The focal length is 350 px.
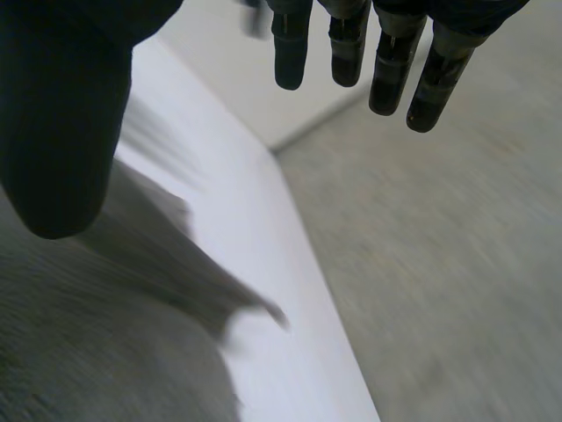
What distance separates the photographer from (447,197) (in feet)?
2.063

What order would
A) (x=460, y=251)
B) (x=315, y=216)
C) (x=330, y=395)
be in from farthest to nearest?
(x=315, y=216) > (x=460, y=251) > (x=330, y=395)

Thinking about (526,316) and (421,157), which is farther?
(421,157)

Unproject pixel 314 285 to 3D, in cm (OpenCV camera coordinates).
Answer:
(6.6, 13.8, 62.1)

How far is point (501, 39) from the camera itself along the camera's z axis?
71.0 centimetres

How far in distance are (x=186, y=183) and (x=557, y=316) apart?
0.539 metres

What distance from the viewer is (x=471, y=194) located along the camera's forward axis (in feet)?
2.000

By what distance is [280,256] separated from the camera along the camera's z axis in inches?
21.98

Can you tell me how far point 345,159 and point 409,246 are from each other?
0.252 metres

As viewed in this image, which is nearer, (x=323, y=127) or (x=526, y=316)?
(x=526, y=316)

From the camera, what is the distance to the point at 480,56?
71.8 centimetres

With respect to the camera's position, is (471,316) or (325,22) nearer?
(471,316)

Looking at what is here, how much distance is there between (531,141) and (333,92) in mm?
413

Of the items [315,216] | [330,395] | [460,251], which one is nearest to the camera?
[330,395]

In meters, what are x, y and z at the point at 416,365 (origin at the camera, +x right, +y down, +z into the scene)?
(0.219, 0.248, 0.541)

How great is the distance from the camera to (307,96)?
80.8 centimetres

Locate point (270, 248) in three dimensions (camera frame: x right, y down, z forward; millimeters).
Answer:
(-11, 63, 542)

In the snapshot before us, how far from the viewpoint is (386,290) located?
614mm

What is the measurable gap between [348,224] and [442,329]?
0.256 m

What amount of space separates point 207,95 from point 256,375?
55.6 cm

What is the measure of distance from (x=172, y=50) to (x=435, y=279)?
2.085ft

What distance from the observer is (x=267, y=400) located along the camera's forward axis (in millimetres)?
324

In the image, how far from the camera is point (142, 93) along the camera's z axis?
461 mm
